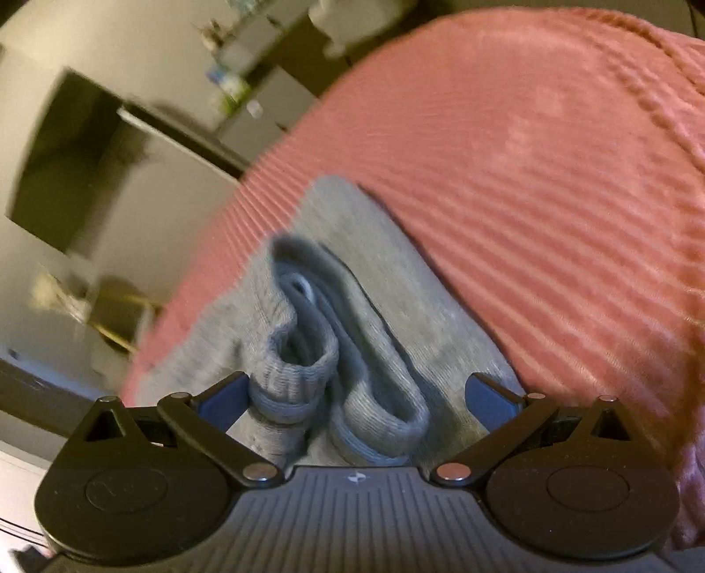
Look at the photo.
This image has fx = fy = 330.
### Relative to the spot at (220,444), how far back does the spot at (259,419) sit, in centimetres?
6.4

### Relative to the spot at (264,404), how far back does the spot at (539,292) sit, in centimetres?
3.0

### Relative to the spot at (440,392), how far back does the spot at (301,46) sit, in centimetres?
91.6

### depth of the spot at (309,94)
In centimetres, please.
119.1

